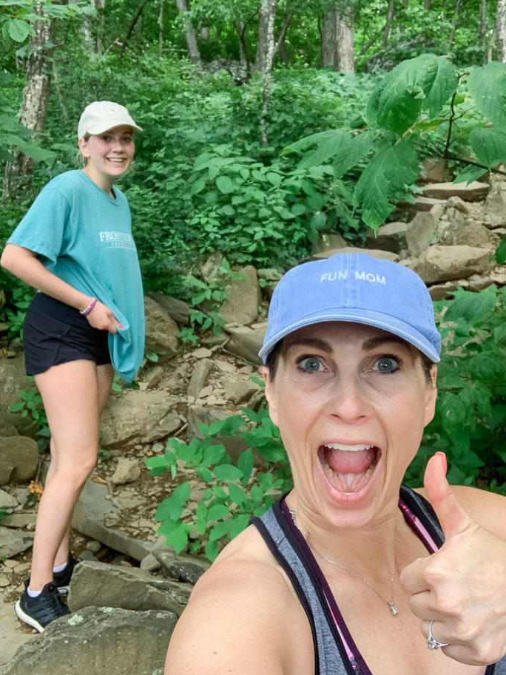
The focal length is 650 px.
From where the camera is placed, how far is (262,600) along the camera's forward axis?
3.95ft

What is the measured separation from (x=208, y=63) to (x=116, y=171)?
15542mm

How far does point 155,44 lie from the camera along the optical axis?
16.0 meters

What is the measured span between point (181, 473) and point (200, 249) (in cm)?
290

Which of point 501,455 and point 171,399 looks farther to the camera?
point 171,399

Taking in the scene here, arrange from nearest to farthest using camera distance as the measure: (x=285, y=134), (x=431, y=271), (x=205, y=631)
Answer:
1. (x=205, y=631)
2. (x=431, y=271)
3. (x=285, y=134)

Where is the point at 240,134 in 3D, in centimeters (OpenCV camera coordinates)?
(-17, -262, 845)

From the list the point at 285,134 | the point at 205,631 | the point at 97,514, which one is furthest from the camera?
the point at 285,134

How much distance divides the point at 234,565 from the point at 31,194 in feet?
20.8

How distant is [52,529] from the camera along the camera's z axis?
113 inches

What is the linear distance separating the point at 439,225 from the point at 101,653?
22.1 ft

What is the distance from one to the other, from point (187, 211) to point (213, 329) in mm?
1524

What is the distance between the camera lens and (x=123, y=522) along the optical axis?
4133 millimetres

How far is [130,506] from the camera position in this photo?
4332mm

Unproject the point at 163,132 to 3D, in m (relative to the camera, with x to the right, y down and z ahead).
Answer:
(-1.15, -2.65, 8.44)

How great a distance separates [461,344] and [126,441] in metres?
2.71

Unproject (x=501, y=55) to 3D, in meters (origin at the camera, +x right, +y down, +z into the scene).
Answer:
(4.52, -5.13, 11.85)

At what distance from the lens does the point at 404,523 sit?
1.69 metres

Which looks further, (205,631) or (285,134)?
(285,134)

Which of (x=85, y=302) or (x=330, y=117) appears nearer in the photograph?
(x=85, y=302)

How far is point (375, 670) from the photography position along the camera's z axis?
52.3 inches

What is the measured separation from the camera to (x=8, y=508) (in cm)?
419

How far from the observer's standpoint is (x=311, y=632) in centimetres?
127
